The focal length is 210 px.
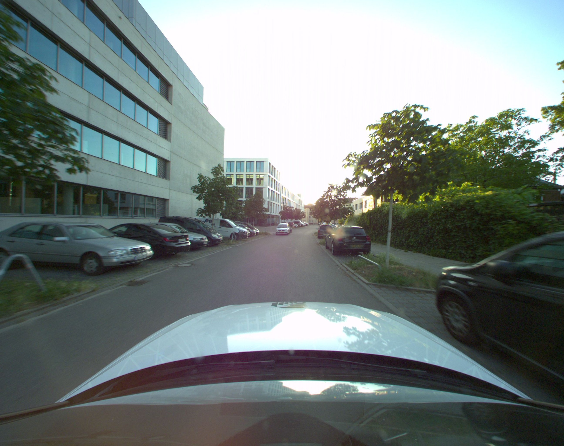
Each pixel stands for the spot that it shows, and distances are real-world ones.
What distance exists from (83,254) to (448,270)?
8521 mm

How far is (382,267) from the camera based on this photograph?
6.55 m

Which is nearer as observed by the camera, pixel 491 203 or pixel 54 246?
pixel 54 246

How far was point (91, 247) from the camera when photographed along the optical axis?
5.97 metres

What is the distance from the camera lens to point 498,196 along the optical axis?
24.0ft

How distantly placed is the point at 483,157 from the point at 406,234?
7657mm

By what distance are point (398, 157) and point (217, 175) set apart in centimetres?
1382

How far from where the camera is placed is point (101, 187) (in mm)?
12866

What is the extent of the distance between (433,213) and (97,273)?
12.5 meters

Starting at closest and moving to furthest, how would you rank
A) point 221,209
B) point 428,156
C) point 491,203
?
1. point 428,156
2. point 491,203
3. point 221,209

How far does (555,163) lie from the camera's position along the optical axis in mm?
12333

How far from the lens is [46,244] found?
591 cm

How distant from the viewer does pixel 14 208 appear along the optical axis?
2381 cm

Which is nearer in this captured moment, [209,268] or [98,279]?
[98,279]

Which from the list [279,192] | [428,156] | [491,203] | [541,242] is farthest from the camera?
[279,192]

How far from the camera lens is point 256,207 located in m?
28.5

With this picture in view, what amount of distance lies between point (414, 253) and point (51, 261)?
1392 centimetres

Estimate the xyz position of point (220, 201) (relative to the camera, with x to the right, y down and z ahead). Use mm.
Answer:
(-5595, -1662, 18033)

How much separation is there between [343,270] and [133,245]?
6.76m

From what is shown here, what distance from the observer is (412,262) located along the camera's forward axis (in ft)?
26.5

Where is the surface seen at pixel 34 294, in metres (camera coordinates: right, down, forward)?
(-4.68, 1.34, 3.93)

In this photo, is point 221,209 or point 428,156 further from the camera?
point 221,209

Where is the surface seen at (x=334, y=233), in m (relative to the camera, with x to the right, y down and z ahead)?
(2.44, 0.57, 10.57)
